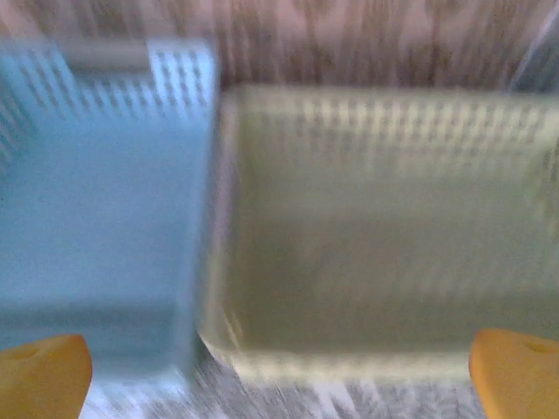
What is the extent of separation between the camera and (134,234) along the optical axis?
314 mm

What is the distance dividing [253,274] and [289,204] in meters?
0.07

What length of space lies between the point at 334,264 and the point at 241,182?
3.89 inches

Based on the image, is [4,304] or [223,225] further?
[4,304]

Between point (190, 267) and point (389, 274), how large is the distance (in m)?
0.17

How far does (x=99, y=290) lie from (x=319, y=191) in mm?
199

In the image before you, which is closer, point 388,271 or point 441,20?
point 388,271

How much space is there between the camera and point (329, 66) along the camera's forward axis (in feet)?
1.50

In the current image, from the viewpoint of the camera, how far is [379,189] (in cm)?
35.4

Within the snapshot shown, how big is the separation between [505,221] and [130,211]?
0.33 metres

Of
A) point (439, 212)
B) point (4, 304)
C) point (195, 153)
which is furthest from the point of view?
point (195, 153)

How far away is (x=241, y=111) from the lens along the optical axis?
0.30 metres

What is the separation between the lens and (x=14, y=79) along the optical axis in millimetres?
355

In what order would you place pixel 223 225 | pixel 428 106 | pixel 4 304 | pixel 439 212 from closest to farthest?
1. pixel 223 225
2. pixel 4 304
3. pixel 428 106
4. pixel 439 212

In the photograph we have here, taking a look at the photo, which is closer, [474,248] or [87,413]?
[87,413]

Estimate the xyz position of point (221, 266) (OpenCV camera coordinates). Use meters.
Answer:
(-0.032, 0.031, 0.212)

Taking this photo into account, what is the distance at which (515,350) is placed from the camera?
0.08 meters

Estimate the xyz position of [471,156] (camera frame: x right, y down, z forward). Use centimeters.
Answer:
(18.0, -5.0, 35.9)

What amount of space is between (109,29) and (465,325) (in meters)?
0.44

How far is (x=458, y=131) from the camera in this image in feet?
1.11

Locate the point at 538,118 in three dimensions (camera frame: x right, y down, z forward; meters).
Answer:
(0.222, -0.078, 0.327)

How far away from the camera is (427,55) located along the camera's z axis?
1.484 feet

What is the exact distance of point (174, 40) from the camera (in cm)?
41.8
